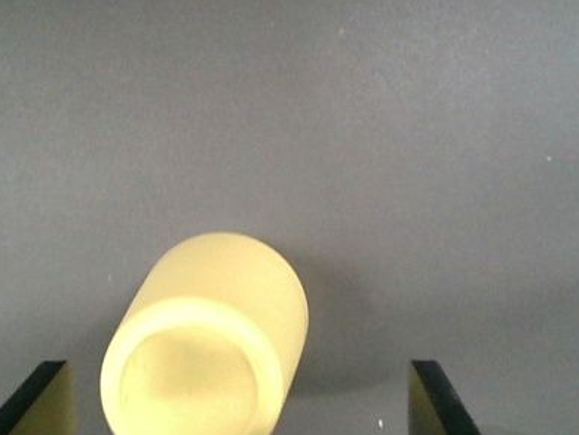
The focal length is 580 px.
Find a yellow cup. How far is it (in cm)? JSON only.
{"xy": [201, 358], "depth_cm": 17.3}
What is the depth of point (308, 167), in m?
0.257
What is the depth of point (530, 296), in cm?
25.9
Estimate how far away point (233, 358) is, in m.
0.173
